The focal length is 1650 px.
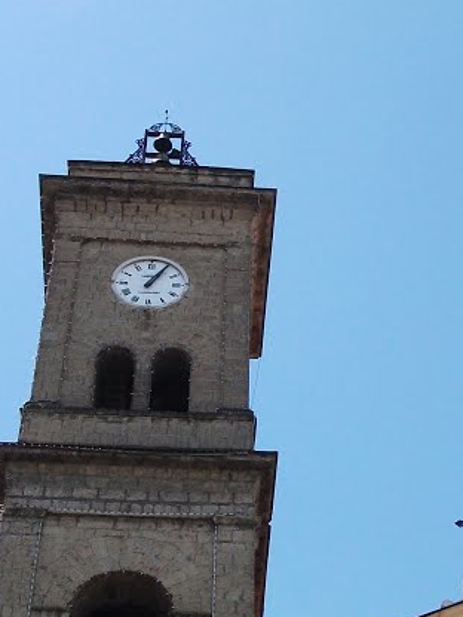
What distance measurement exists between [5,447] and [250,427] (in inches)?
133

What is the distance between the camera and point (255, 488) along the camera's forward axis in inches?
866

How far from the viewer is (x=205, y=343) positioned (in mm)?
24537

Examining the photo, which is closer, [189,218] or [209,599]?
[209,599]

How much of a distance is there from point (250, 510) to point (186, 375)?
3288mm

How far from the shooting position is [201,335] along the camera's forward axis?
2466 cm

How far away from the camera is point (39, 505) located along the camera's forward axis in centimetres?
2178

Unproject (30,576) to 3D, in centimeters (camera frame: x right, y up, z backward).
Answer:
(-254, -339, -2100)

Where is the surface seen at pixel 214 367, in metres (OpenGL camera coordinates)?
(-0.25, -0.86, -24.15)

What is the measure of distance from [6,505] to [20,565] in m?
1.00

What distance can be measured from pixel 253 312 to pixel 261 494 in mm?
5660

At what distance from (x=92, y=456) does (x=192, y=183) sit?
608 cm

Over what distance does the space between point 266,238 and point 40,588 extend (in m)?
7.98

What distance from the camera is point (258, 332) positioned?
27848 mm

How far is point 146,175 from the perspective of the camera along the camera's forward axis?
2669 centimetres

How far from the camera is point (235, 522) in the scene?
21.7 m

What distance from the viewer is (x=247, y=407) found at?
77.5 feet

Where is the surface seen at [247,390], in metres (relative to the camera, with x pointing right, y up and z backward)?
(0.23, -1.19, -23.91)

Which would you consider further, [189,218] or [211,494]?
[189,218]

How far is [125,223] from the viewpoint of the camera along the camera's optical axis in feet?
86.3
